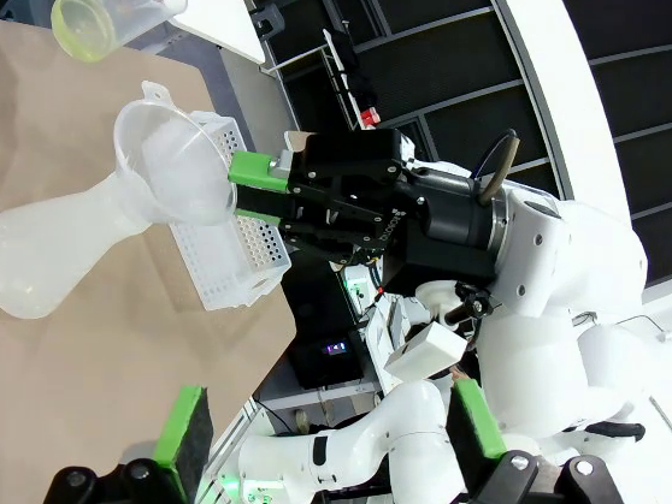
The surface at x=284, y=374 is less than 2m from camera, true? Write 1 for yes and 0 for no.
0
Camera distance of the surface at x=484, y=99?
4.4m
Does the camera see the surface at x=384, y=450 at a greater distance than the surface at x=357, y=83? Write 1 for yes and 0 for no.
0
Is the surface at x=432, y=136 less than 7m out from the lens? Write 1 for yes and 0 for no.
1
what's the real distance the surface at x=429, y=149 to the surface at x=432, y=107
0.5m
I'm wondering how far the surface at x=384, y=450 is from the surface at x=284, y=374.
2.2m
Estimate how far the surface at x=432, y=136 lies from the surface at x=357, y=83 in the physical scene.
1.0m
